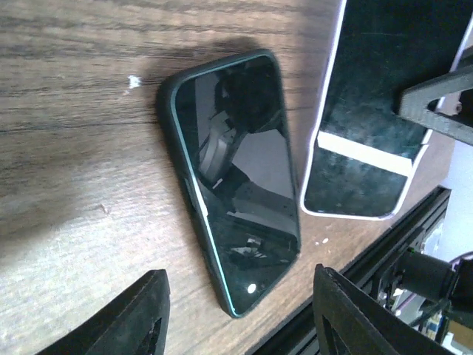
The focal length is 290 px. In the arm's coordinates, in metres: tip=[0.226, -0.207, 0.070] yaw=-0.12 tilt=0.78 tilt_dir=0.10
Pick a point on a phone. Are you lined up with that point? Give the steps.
Phone: at (220, 110)
Where the gripper would land if lowered straight down: (152, 228)
Gap right in the image ≈ 0.033 m
Gap up in the image ≈ 0.053 m
Image right, in the arm's axes = (cos(yaw), sin(yaw)) = (cos(-0.12), sin(-0.12)) = (0.993, -0.120)
Image up, in the arm's axes = (-sin(yaw), cos(yaw)) = (0.120, 0.993)
Move = gap right × image right + gap up × image up = 0.033 × (0.993, -0.120) + 0.053 × (0.120, 0.993) = (0.039, 0.049) m
Goal = tip + move = (0.226, -0.207) + (0.039, 0.049) = (0.265, -0.158) m
Length of the move = √(0.039² + 0.049²) = 0.063 m
Lined up (within 0.02 m)? 0.063 ≥ 0.02, so no
